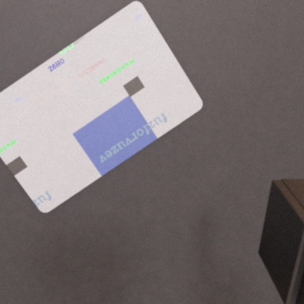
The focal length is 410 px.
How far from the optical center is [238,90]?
0.184m

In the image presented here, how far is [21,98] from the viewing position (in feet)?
0.546

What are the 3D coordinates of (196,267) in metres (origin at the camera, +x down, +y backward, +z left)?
(0.054, -0.193, -0.021)

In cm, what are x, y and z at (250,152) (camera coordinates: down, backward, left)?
(0.0, -19.0, -4.4)

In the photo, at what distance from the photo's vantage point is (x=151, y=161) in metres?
0.182

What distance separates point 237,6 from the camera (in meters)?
0.179

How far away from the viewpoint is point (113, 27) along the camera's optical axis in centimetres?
16.9

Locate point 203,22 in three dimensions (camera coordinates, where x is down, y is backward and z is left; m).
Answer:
(-0.055, -0.177, -0.022)

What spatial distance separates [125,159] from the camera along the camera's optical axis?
0.586 ft

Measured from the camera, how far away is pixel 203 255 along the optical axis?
193 mm

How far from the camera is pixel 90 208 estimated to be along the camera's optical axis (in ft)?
0.589

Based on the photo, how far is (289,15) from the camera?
183mm
